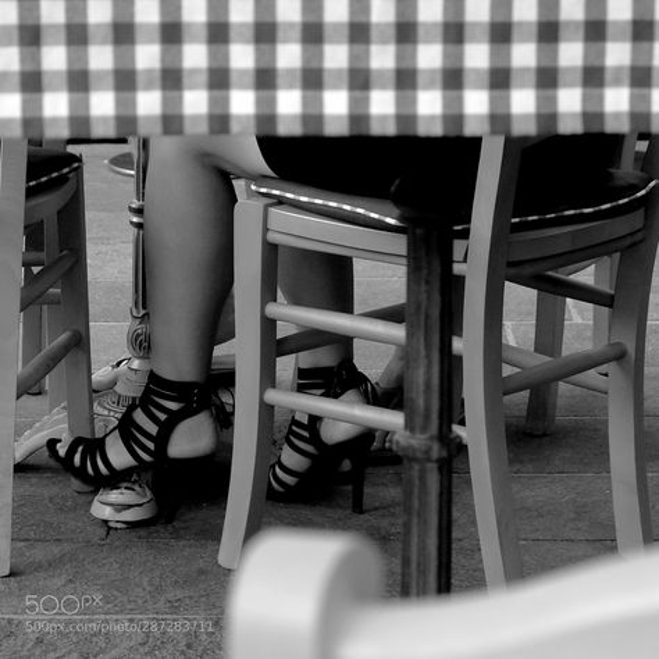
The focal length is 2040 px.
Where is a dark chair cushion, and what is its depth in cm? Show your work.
Pixel: (527, 200)
Edge pixels: (257, 192), (649, 189)
Size in the image = sqrt((649 - 257)**2 + (192 - 189)**2) = 392 px
True size ~ 45.9 cm
Distance from the camera = focal length * true size / size in the image = 2040 * 45.9 / 392 = 238.9 cm
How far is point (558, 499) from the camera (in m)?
2.895
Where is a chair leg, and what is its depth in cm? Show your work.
Pixel: (488, 363)
Edge pixels: (488, 138), (492, 584)
Size in the image = sqrt((492 - 488)**2 + (584 - 138)**2) = 446 px
True size ~ 50.7 cm
Distance from the camera = focal length * true size / size in the image = 2040 * 50.7 / 446 = 231.9 cm
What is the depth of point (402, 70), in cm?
153.3
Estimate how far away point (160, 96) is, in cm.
154.2
